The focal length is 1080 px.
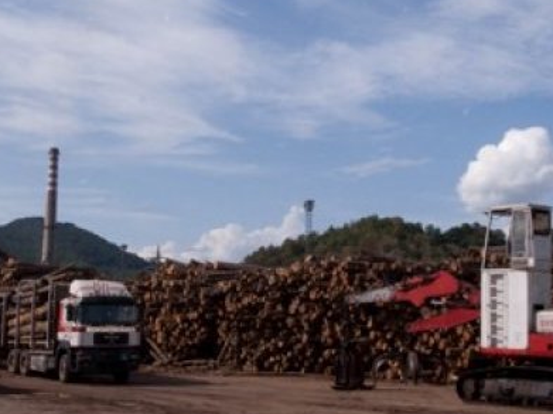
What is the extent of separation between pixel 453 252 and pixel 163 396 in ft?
62.9

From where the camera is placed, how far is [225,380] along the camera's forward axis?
2811 centimetres

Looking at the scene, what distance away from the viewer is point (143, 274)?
3780 centimetres

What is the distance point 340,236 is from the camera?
64180 mm

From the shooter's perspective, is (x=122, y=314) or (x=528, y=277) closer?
(x=528, y=277)

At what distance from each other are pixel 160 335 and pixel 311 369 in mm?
7076

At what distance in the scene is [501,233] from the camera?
19.0 metres

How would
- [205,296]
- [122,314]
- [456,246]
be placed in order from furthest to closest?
[456,246] > [205,296] > [122,314]

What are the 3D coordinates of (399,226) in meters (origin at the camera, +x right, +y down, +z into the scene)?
(6.99, 1.13, 60.78)

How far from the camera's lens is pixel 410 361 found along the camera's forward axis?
2517 centimetres

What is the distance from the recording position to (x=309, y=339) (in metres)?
29.5

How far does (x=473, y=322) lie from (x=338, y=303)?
5754 millimetres

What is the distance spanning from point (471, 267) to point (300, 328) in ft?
18.7

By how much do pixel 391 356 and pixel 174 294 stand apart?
9689 mm

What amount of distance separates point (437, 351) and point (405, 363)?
124cm

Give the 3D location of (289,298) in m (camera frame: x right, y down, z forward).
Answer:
(0.36, 2.58, 30.16)

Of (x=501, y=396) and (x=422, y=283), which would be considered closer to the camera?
(x=501, y=396)

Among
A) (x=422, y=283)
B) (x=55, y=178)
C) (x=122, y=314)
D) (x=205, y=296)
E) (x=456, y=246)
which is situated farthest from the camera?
(x=55, y=178)

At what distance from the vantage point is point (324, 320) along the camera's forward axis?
29178 mm

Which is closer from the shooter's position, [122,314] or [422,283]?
[422,283]

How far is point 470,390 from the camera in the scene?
780 inches

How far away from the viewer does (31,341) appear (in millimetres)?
30500

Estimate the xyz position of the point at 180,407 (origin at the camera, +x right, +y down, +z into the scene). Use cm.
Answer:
(-180, 378, 2032)
